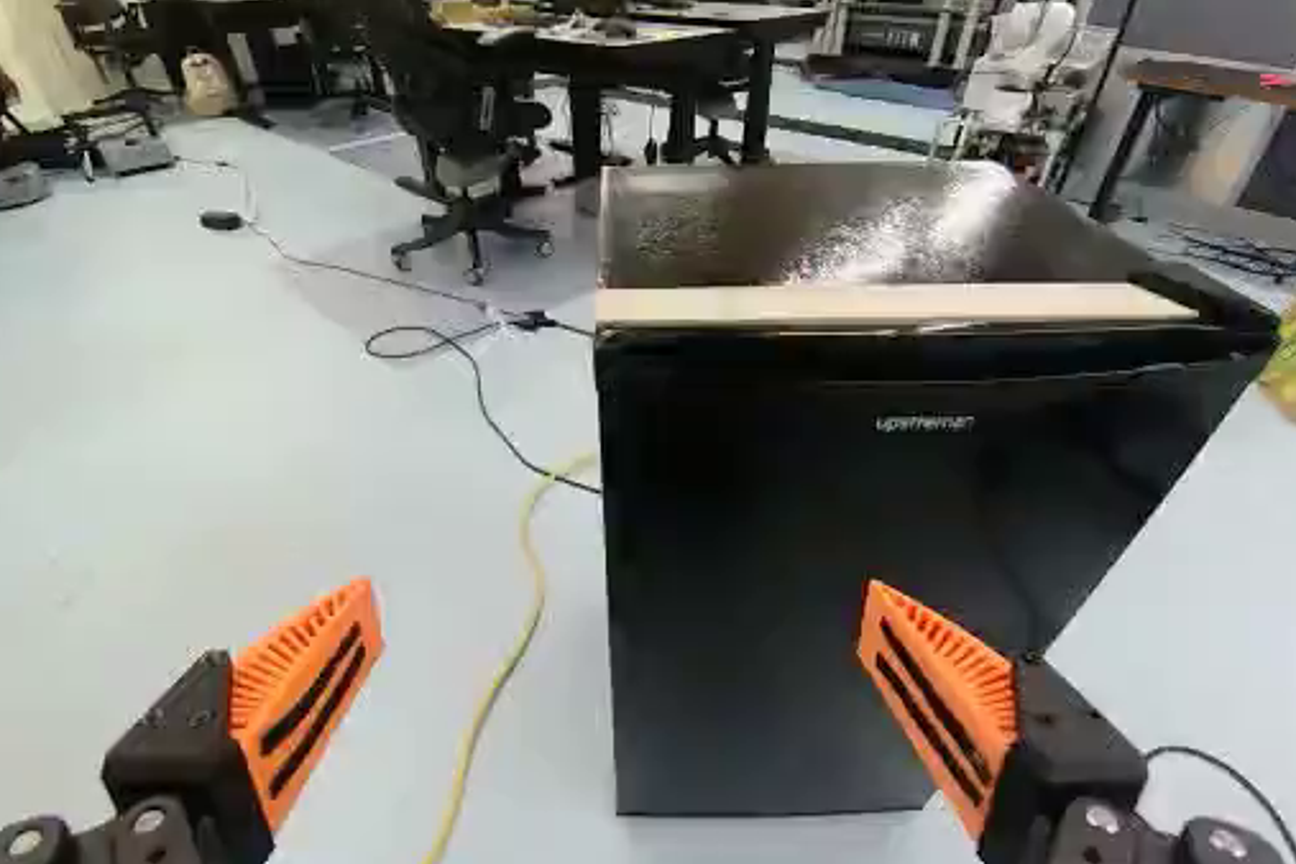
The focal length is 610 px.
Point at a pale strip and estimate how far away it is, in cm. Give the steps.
Pixel: (903, 305)
Endpoints: (596, 308), (1169, 301)
Size in the image = sqrt((1169 - 596)^2 + (308 - 301)^2) = 573 px
Actual size ≈ 41.6 cm
Depth = focal length * actual size / size in the image = 610 * 41.6 / 573 = 44.3 cm
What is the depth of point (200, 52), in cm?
466.8
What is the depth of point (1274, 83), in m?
2.15
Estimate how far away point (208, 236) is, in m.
2.78
